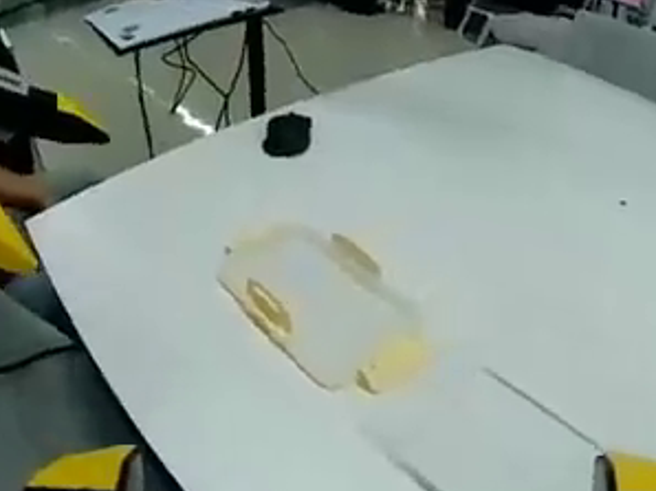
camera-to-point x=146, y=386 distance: 324 mm
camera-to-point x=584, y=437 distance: 289 mm
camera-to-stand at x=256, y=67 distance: 938 mm
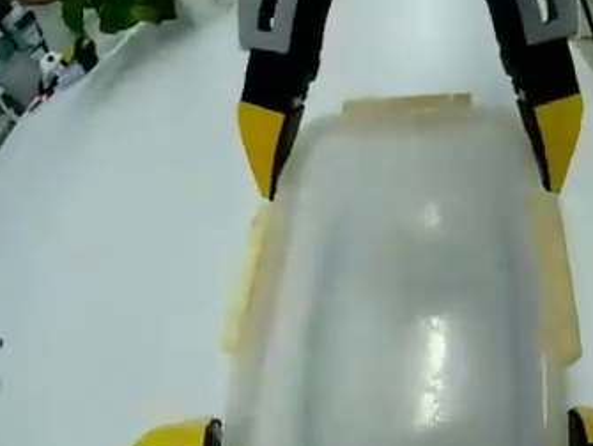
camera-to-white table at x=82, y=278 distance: 297 mm
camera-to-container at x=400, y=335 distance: 184 mm
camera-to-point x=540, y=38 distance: 101 mm
